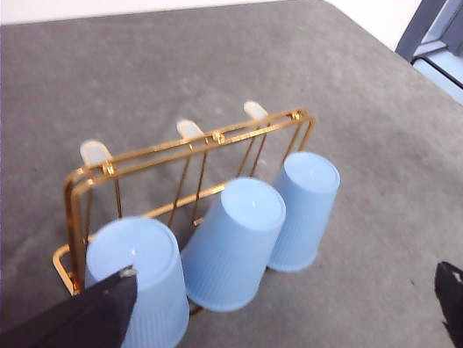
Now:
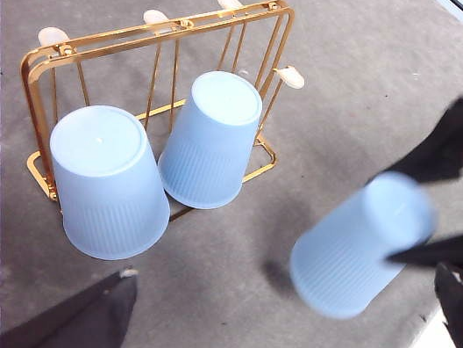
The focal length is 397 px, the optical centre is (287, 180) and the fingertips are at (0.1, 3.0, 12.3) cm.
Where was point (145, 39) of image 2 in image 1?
[180, 153]
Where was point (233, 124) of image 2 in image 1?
[259, 229]
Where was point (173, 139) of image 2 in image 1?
[199, 240]
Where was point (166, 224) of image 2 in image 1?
[185, 327]
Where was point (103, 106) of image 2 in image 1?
[137, 217]
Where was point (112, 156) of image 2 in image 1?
[145, 269]
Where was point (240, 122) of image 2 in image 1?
[265, 227]
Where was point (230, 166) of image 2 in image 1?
[253, 268]
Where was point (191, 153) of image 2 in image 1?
[217, 256]
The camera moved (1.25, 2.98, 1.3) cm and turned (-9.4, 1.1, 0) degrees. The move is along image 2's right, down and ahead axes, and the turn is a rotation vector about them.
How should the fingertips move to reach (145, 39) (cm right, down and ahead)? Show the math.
Same point in image 1: (180, 153)
Lens distortion: small
Corrected for the turn = (180, 153) rotated by (9.4, -1.1, 0) degrees = (169, 86)
Disparity in y = 86 - 39 = 47 px
Pixels from centre = 86 - 180 = -94 px
Depth = (focal length * move down - pixels from centre * move ahead) / disparity = (397 * 2.98 - (-94) * 1.3) / 47 = (1183.06 - (-122.2)) / 47 = 1305.26 / 47 = 27.8 cm
Right of the camera = (x - centre x) * depth / focal length = (145 - 287) * 27.8 / 397 = -9.9 cm
Down from the camera = (y - centre y) * depth / focal length = (39 - 180) * 27.8 / 397 = -9.9 cm
Offset = (right, down, depth) - fingertips = (-9.9, -9.9, 27.8) - (0.1, 3.0, 12.3) = (-10.0, -12.9, 15.5) cm
Between the fingers? no
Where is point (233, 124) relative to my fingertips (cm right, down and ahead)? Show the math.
Same point in image 1: (259, 229)
Lens distortion: small
Corrected for the turn = (259, 229) rotated by (9.4, -1.1, 0) degrees = (252, 164)
Disparity in y = 164 - 124 = 40 px
Pixels from centre = 164 - 180 = -16 px
Depth = (focal length * move down - pixels from centre * move ahead) / disparity = (397 * 2.98 - (-16) * 1.3) / 40 = (1183.06 - (-20.8)) / 40 = 1203.86 / 40 = 30.1 cm
Right of the camera = (x - centre x) * depth / focal length = (233 - 287) * 30.1 / 397 = -4.1 cm
Down from the camera = (y - centre y) * depth / focal length = (124 - 180) * 30.1 / 397 = -4.2 cm
Offset = (right, down, depth) - fingertips = (-4.1, -4.2, 30.1) - (0.1, 3.0, 12.3) = (-4.2, -7.2, 17.8) cm
Between the fingers? no
